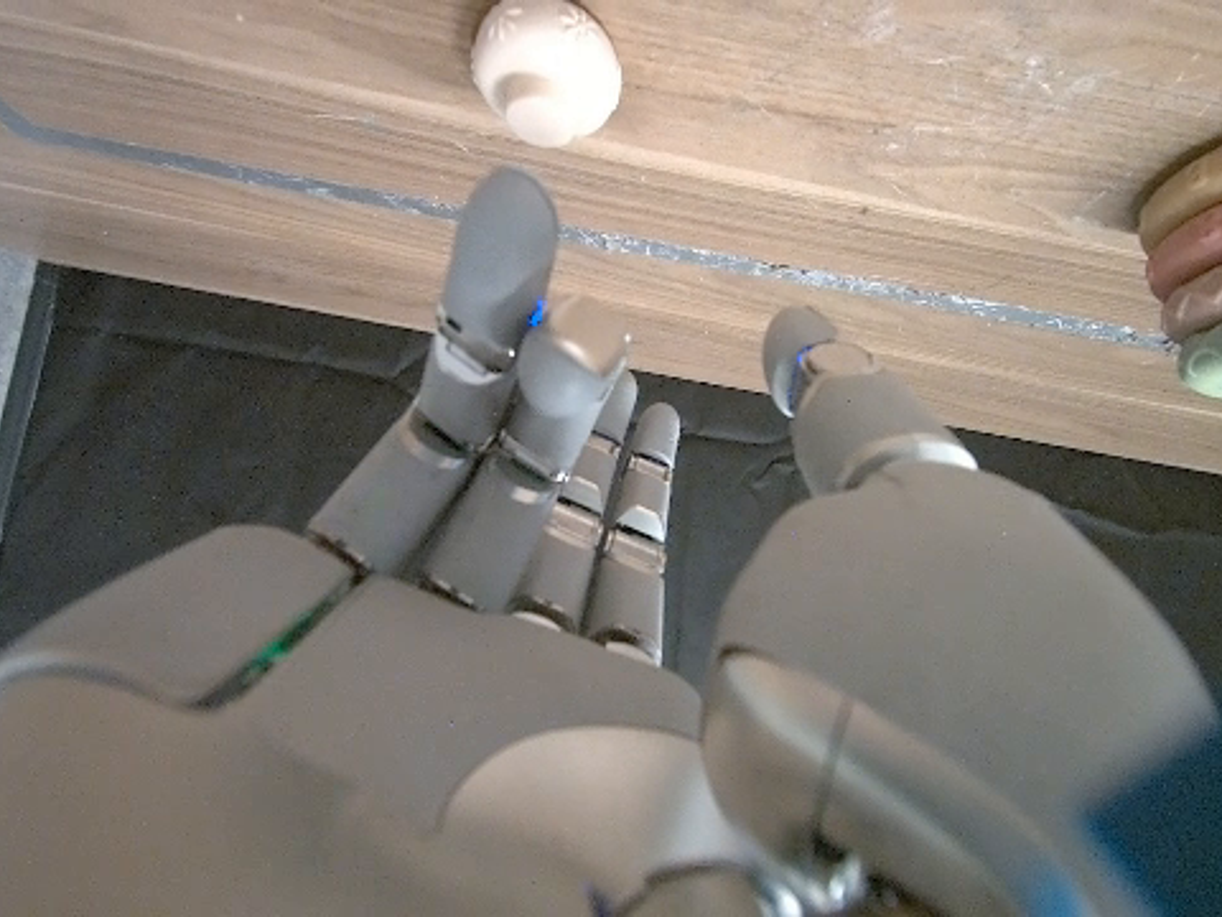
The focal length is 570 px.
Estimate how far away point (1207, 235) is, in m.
0.19
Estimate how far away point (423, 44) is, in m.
0.21
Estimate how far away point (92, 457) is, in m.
0.55
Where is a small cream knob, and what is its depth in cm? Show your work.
Position in the image: (546, 62)
Edge pixels: (472, 73), (622, 73)
Span in the image = 622 - 472 = 150 px
Actual span ≈ 5.0 cm
Distance from the camera = focal length · actual span / span in the image = 570 · 5.0 / 150 = 19.0 cm
